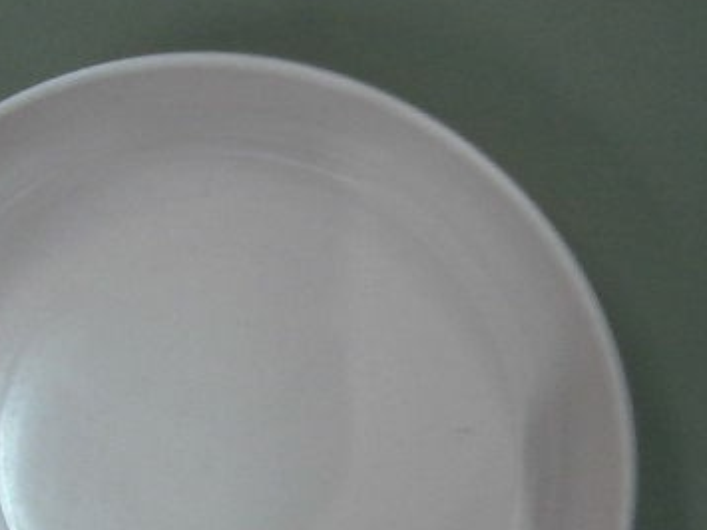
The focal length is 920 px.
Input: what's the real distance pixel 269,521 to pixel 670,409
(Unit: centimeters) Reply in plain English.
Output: The distance from pixel 269,521 to pixel 670,409 is 10.4cm.
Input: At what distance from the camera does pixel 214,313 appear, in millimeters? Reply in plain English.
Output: In this image, the depth of pixel 214,313 is roughly 226mm.
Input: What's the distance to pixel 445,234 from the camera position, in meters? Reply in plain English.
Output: From the viewpoint of this photo, pixel 445,234 is 0.216m away.
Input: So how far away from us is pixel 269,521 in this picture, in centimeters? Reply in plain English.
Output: From the viewpoint of this photo, pixel 269,521 is 23.1cm away.
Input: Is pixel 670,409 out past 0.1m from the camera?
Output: yep
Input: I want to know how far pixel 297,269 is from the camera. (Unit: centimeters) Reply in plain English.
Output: The depth of pixel 297,269 is 22.4cm.
